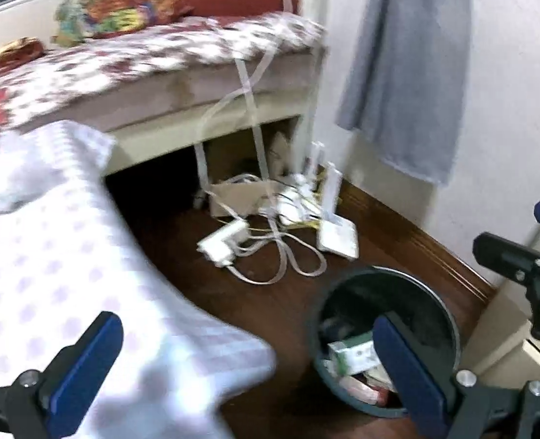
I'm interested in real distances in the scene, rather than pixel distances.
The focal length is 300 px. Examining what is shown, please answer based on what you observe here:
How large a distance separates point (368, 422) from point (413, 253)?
1.681 ft

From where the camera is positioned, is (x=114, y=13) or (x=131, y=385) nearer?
(x=131, y=385)

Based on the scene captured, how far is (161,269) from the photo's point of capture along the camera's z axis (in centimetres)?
72.2

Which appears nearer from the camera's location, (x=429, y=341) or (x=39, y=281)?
(x=39, y=281)

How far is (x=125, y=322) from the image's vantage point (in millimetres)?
149

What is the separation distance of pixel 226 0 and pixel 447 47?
0.885m

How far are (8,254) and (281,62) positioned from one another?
74.9 cm

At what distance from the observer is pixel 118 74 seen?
464mm

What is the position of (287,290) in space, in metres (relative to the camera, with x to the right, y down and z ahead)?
(0.043, 0.172, 0.708)

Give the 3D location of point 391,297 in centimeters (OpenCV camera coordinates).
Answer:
(21.5, 13.4, 48.0)

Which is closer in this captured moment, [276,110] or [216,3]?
[276,110]

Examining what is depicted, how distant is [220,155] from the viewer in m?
0.970

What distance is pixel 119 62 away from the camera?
0.462 meters

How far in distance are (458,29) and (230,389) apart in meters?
0.612

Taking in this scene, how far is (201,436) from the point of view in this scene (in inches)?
4.31

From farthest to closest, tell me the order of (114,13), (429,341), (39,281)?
1. (114,13)
2. (429,341)
3. (39,281)

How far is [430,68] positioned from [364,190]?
1.705 ft

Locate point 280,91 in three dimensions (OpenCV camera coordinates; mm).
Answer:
(34, -363, 791)

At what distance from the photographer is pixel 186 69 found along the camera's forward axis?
55.7 cm

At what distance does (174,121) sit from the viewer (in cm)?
62.5

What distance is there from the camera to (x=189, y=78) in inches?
22.81

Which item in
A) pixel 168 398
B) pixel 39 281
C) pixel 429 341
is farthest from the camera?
pixel 429 341

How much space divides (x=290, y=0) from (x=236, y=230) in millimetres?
710
